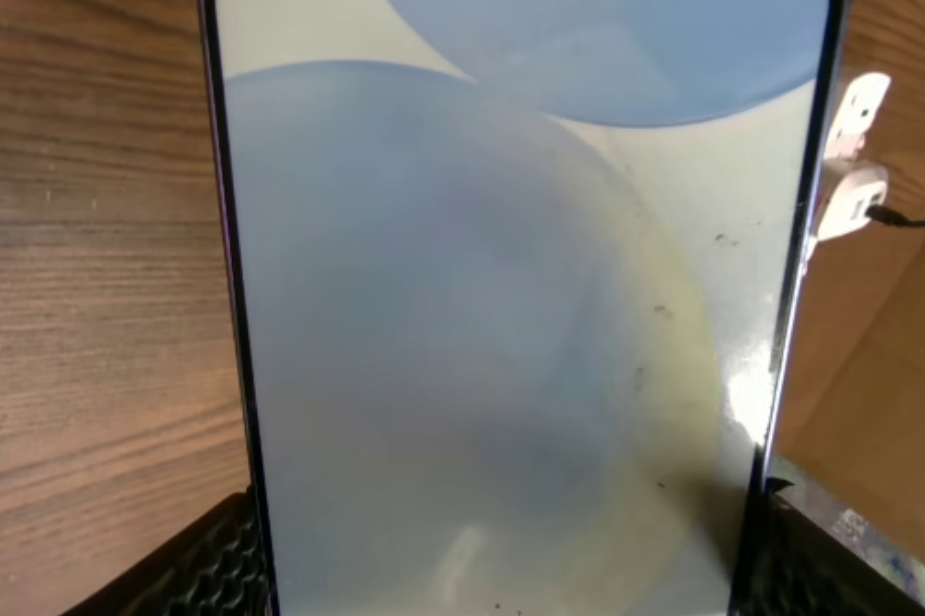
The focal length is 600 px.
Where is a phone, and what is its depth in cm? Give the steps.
Location: (521, 153)
Edges: (234, 316), (791, 316)
Apparent size = 791 - 234 = 557 px
Physical size: about 7.2 cm
Depth = focal length * physical size / apparent size = 600 * 7.2 / 557 = 7.8 cm
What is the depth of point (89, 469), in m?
0.256
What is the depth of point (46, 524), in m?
0.258
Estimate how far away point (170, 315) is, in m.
0.239
